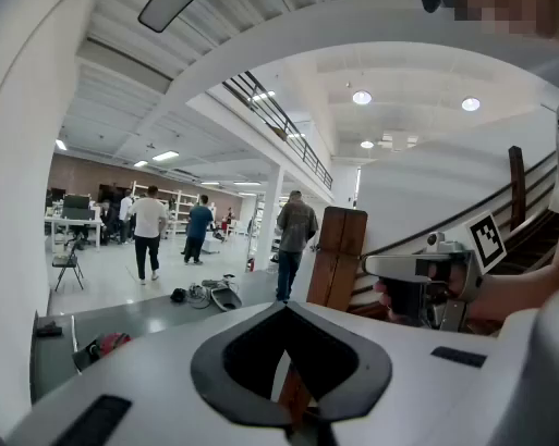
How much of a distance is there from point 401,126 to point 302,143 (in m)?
4.549

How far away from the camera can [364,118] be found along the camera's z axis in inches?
218.81

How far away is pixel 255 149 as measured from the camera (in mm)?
2869

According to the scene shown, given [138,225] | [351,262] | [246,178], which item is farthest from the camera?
[246,178]

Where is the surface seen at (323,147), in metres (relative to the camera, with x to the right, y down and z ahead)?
(1.947, -3.409, 6.864)

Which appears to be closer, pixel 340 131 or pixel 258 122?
pixel 258 122

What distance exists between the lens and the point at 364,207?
74.06 inches

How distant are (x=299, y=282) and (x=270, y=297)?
42.25 inches

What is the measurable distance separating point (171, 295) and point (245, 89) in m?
3.593

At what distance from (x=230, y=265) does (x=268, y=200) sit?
6.894 feet

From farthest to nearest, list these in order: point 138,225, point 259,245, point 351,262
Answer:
point 259,245, point 138,225, point 351,262

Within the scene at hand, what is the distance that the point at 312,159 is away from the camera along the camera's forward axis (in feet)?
18.636

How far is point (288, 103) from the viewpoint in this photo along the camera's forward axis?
4.692 meters

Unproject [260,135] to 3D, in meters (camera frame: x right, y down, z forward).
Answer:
(-0.348, -1.628, 2.832)

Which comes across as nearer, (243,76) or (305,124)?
(243,76)

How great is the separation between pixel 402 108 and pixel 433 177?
5359 millimetres

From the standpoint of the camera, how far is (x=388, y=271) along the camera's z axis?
0.571 ft

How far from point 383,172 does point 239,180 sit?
15.914ft

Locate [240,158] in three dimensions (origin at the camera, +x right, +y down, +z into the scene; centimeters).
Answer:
(-93.6, -154.1, 371.4)

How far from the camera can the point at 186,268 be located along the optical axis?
3.583 m

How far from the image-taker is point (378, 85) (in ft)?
12.203

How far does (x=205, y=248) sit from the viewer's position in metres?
5.279

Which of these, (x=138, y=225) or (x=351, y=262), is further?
(x=138, y=225)
